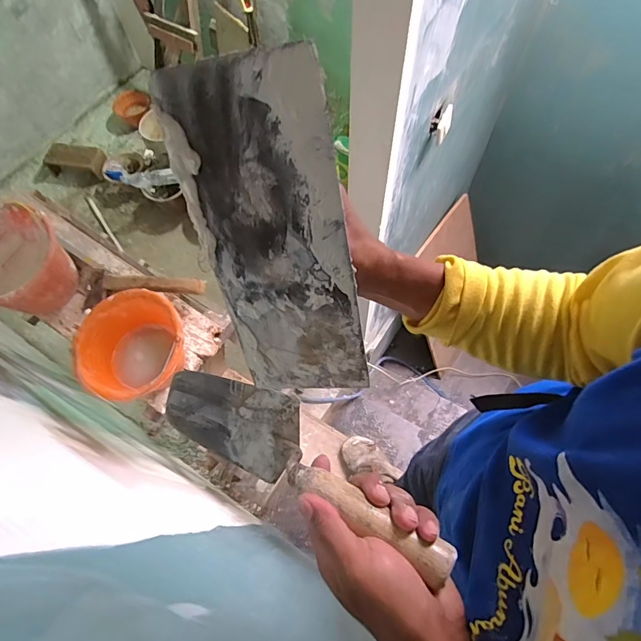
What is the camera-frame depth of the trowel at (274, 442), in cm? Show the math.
Opposite edges: (173, 378), (456, 553)
True size across the view ≈ 29.5 cm
Size in the image = √((456 − 173)² + (553 − 378)²) = 333 px
Focal length ≈ 420 px
Depth = focal length × true size ÷ size in the image = 420 × 29.5 ÷ 333 = 37.2 cm
